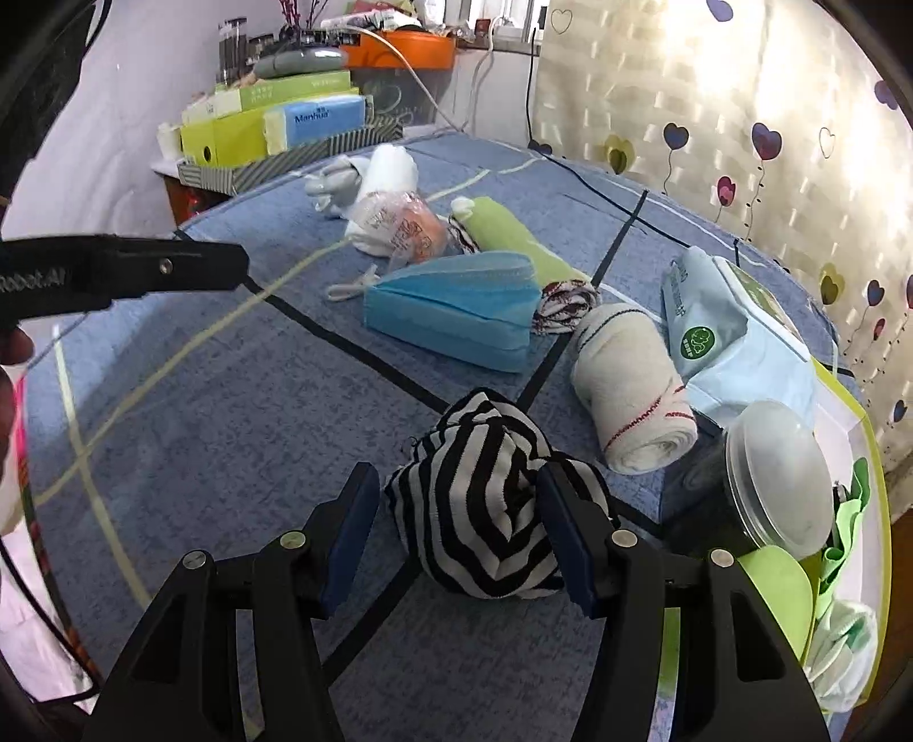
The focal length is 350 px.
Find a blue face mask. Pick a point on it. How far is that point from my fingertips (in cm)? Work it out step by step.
Where the fingertips would meet: at (455, 479), depth ≈ 12.9 cm
Blue face mask: at (467, 307), depth ≈ 14.5 cm
Forward = object depth − fingertip depth = 14.5 − 12.9 = 1.6 cm
Right of the fingertips ≈ 0.5 cm
Down from the fingertips ≈ -6.8 cm
Straight-line distance = √(forward² + right² + down²) = √(1.6² + 0.5² + (-6.8)²) = 7.0 cm
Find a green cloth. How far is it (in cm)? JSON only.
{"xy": [489, 222], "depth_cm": 18.8}
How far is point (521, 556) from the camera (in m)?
0.091
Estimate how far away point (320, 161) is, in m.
0.327
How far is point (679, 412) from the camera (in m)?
0.107
